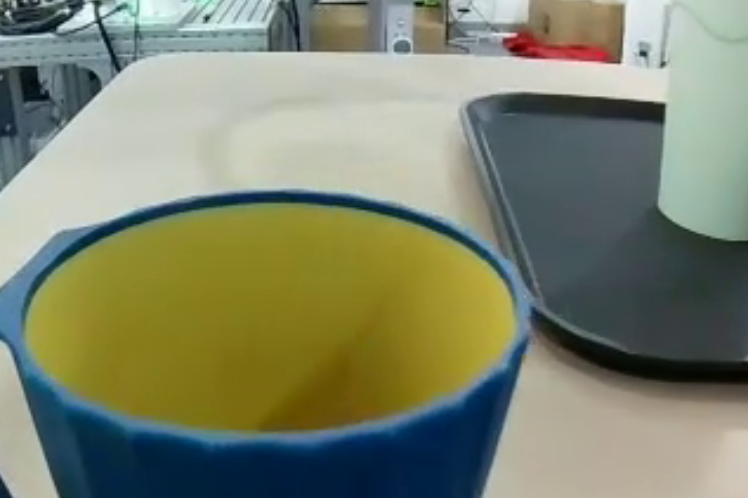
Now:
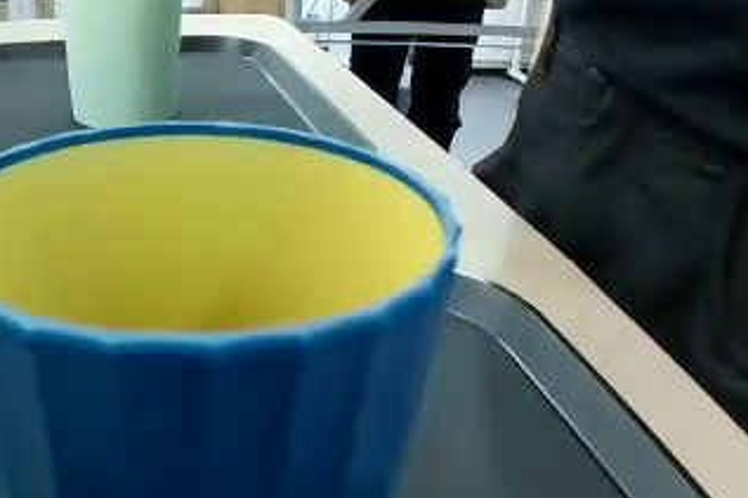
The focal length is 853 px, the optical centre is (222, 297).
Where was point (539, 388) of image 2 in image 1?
out of view
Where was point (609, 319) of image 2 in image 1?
out of view
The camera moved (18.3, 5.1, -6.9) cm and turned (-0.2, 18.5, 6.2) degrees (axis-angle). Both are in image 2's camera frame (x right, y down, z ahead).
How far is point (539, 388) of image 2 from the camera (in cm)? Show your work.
In image 1: out of view, so can't triangulate
Depth by eye ≈ 28.8 cm
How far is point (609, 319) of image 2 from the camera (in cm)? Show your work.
In image 1: out of view, so can't triangulate
Depth by eye ≈ 33.7 cm
